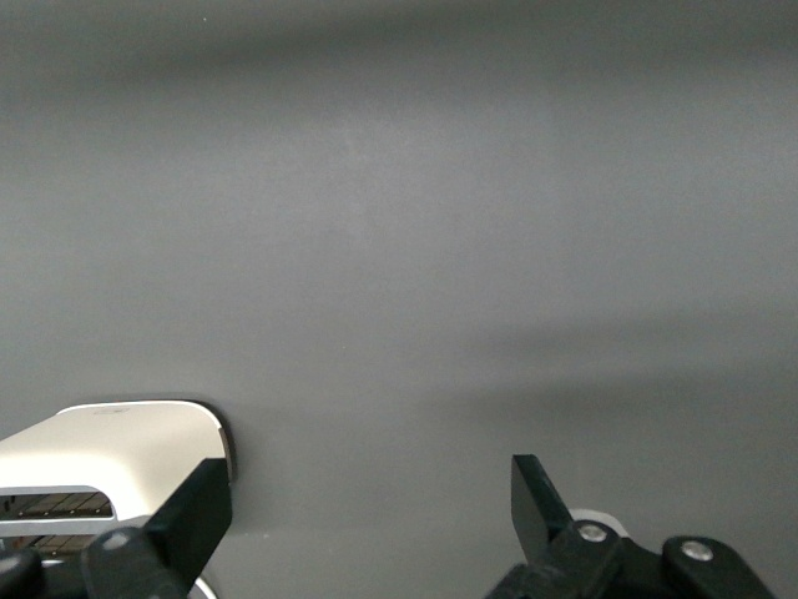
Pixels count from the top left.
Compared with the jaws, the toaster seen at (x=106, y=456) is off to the left.
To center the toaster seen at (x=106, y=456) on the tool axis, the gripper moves 26.0 cm left and 9.9 cm down.
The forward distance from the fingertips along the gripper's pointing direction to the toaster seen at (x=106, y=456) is 26.3 cm.
